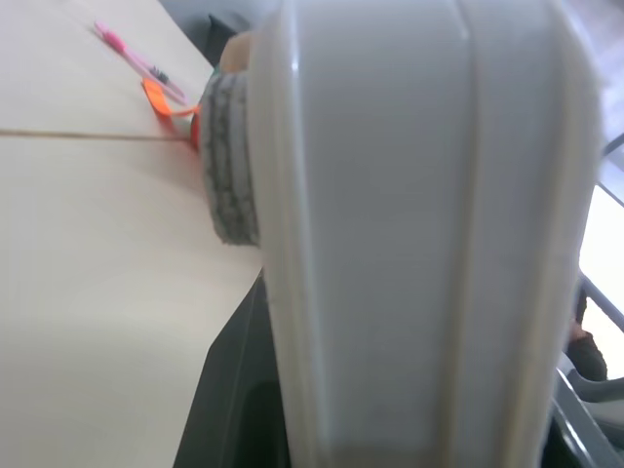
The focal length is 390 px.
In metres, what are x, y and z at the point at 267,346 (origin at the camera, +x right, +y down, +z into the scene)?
(-0.007, 0.018, 0.062)

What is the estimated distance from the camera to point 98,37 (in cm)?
41.4

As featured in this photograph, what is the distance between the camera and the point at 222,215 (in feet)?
0.191

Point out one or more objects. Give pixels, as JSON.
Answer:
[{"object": "box", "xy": [390, 244]}]

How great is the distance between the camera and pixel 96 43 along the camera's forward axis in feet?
1.315

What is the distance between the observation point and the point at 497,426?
2.31 inches

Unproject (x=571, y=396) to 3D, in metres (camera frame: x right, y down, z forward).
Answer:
(0.043, 0.027, 0.062)

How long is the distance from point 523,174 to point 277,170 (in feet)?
0.106

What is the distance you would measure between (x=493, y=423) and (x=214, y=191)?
0.183 ft

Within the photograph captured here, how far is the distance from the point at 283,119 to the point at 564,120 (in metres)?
0.036

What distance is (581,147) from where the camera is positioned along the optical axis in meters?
0.049

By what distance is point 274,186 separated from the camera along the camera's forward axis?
0.052m

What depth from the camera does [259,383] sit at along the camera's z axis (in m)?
0.058

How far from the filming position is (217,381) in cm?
6.0
